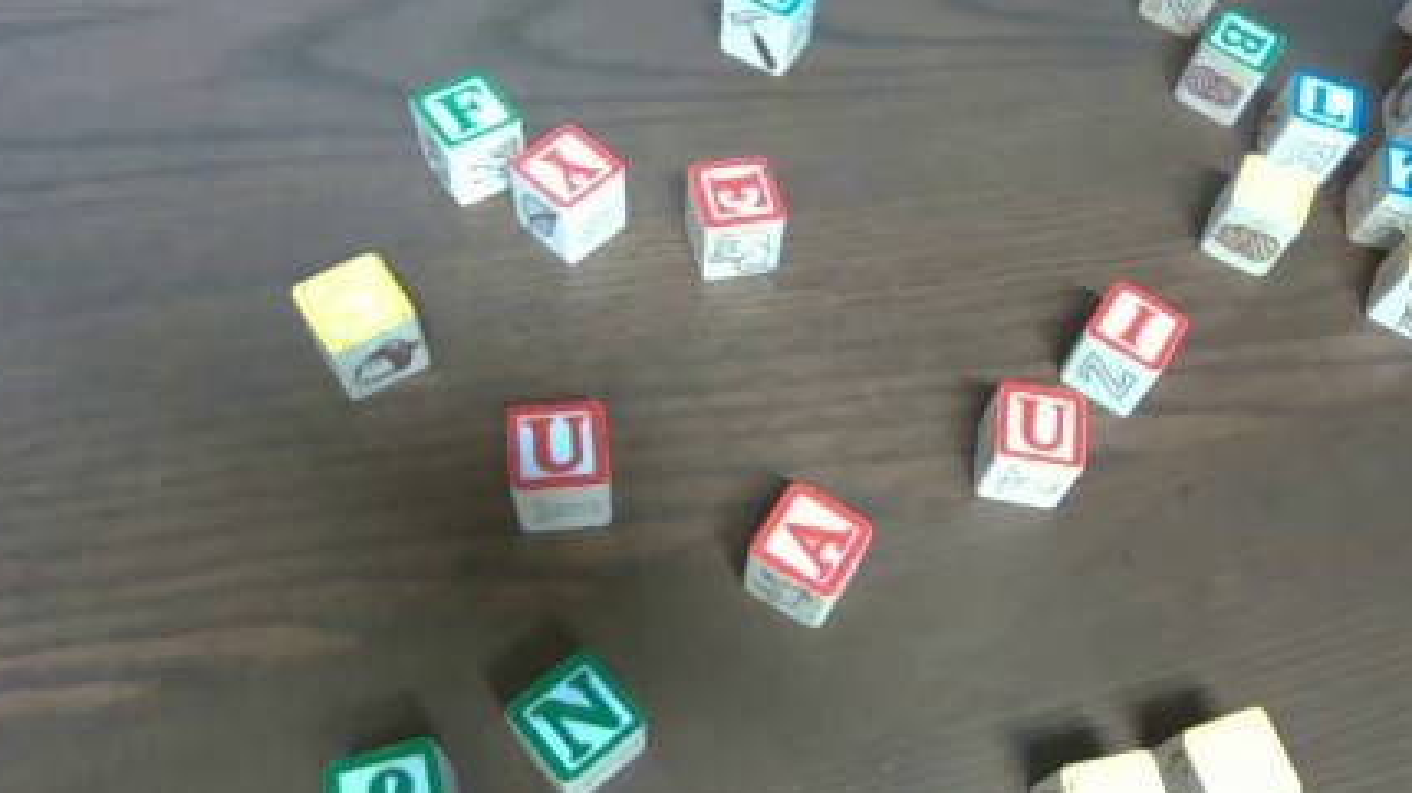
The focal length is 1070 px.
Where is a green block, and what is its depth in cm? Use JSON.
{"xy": [577, 722], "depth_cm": 30.0}
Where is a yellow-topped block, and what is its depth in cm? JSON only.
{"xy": [350, 301], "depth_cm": 34.5}
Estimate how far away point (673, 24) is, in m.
0.457
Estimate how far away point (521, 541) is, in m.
0.352
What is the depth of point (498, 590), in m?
0.344
